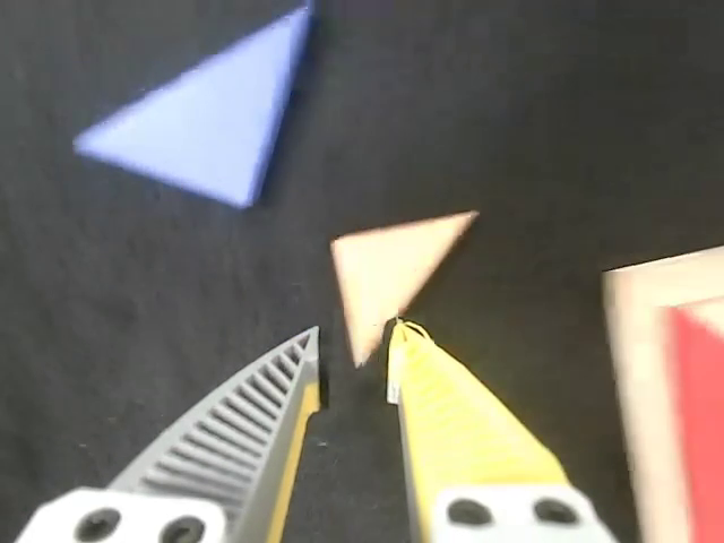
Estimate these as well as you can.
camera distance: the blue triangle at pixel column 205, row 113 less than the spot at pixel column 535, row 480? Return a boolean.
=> False
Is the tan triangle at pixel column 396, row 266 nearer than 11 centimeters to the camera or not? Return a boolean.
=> False
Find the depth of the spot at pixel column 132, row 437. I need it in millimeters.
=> Relative to the camera, the spot at pixel column 132, row 437 sits at a depth of 159 millimeters.
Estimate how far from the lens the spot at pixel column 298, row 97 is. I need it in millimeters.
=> The depth of the spot at pixel column 298, row 97 is 138 millimeters.
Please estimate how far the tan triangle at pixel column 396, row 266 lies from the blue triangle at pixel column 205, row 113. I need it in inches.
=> The tan triangle at pixel column 396, row 266 and the blue triangle at pixel column 205, row 113 are 2.6 inches apart.
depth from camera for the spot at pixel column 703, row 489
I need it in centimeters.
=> The camera is separated from the spot at pixel column 703, row 489 by 14.1 centimeters.
